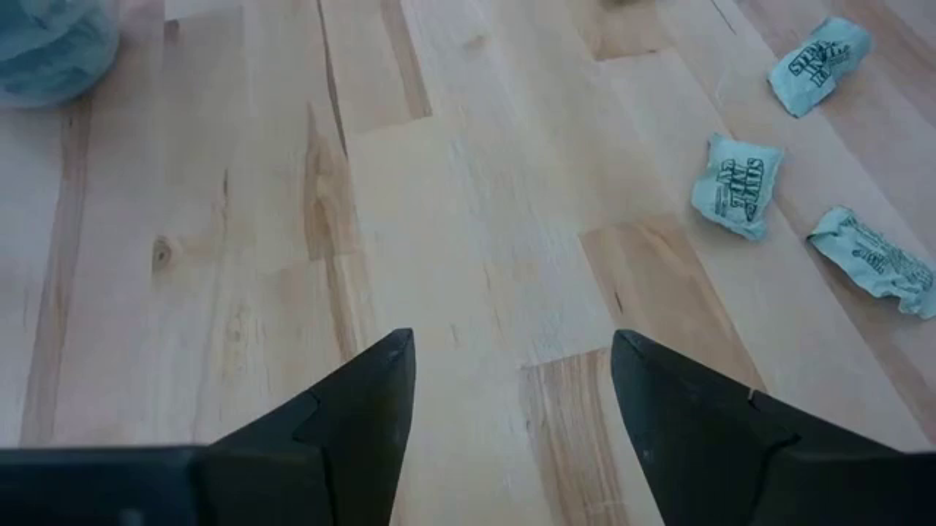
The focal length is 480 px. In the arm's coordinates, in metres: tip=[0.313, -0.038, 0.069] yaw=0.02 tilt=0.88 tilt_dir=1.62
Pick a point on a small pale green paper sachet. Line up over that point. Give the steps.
Small pale green paper sachet: pixel (888, 272)
Spot straight below the gripper: (509, 416)
Offset right in the image ≈ 0.145 m
Offset up in the image ≈ 0.050 m
Image right, in the arm's axes = (cos(yaw), sin(yaw)) = (cos(0.02), sin(0.02)) = (1.000, 0.020)
Image up, in the arm's axes = (-sin(yaw), cos(yaw)) = (-0.020, 1.000)
Move = offset right × image right + offset up × image up = 0.145 × (1.000, 0.020) + 0.050 × (-0.020, 1.000) = (0.144, 0.053) m
New position = tip + move = (0.313, -0.038) + (0.144, 0.053) = (0.457, 0.015) m
Length of the move = √(0.144² + 0.053²) = 0.153 m
Lined up before moving (within 0.02 m)? 0.153 ≥ 0.02, so no
